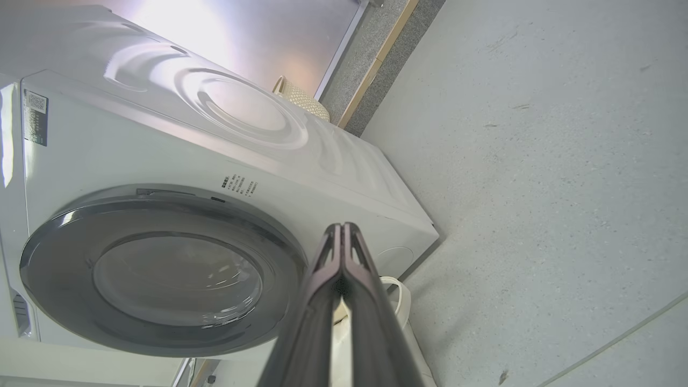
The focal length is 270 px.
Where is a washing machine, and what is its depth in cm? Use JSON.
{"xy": [180, 180], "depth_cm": 38.9}
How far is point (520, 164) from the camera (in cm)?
51.6
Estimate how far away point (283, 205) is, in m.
0.451
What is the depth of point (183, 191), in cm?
40.0
